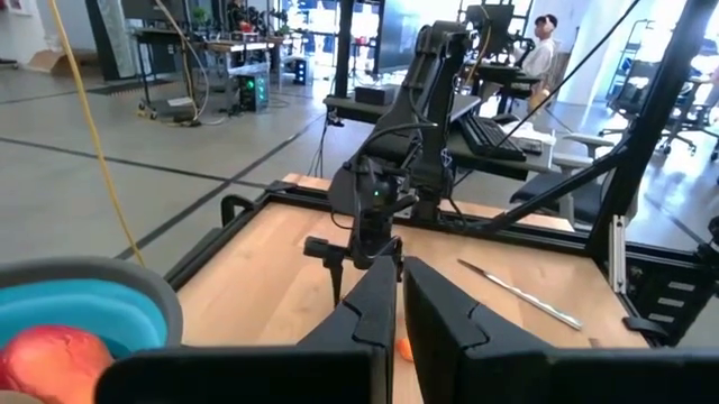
Prompt: Checking: how far is the spot at pixel column 163, row 272 from my camera right now?
A) 3.42 m
B) 1.87 m
Response: B

Prompt: Checking: how far is the spot at pixel column 89, row 173 from my camera right now?
A) 2.85 m
B) 0.98 m
C) 1.67 m
D) 4.87 m
Response: A

Prompt: farther from camera: the spot at pixel column 481, row 167 or the spot at pixel column 188, row 185?
A) the spot at pixel column 481, row 167
B) the spot at pixel column 188, row 185
Response: B

Prompt: Quick one: depth of the spot at pixel column 426, row 360?
A) 0.08 m
B) 0.32 m
C) 0.16 m
Response: A

Prompt: Find the distance between the spot at pixel column 105, row 153 and the spot at pixel column 89, row 173.
A) 0.31 m
B) 0.14 m
C) 0.21 m
D) 0.46 m
Response: D

Prompt: In this picture, how far from the camera is the spot at pixel column 187, row 143?
A) 0.83 m
B) 7.70 m
C) 3.66 m
D) 1.74 m
Response: C

